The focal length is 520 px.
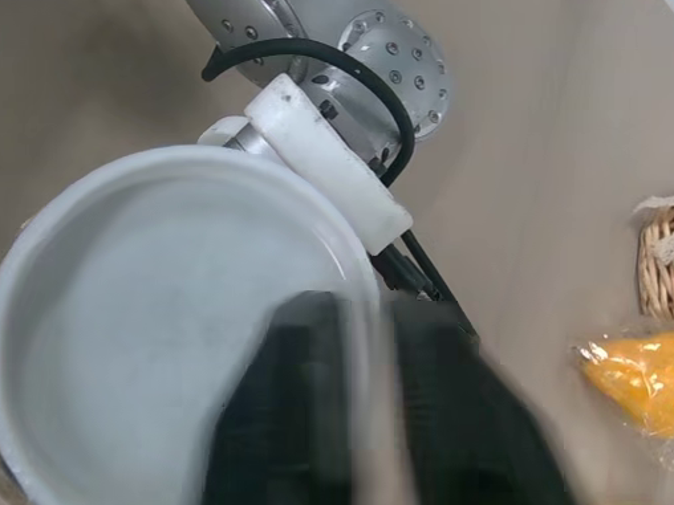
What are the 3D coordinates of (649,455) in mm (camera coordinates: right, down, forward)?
(229, 149, 383)

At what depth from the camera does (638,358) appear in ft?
1.146

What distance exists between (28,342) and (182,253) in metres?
0.031

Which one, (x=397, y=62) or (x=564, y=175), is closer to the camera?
(x=397, y=62)

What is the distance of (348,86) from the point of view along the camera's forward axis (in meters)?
0.188

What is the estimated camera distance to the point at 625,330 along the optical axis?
1.335 feet

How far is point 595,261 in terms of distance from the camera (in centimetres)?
40.5

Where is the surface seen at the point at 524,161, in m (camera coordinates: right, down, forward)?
(0.135, -0.066, 0.380)

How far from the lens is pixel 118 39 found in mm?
228

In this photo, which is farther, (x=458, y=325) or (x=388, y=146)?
(x=388, y=146)

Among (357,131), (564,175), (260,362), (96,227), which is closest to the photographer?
(260,362)

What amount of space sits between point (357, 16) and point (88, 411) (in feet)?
0.575

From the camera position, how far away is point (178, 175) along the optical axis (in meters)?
0.097

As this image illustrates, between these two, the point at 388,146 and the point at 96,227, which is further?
the point at 388,146

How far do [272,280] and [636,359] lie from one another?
0.330 m

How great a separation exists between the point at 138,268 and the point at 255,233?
24 mm

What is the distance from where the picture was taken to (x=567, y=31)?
452mm

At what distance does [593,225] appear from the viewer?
414 mm

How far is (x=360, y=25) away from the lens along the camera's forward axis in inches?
7.99

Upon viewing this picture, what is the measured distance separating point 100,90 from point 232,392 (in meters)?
0.197

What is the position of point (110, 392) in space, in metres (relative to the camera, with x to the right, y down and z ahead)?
(-0.042, 0.026, 0.092)

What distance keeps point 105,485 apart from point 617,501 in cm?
38.2

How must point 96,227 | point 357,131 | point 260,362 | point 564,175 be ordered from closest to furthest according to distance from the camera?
point 260,362 → point 96,227 → point 357,131 → point 564,175
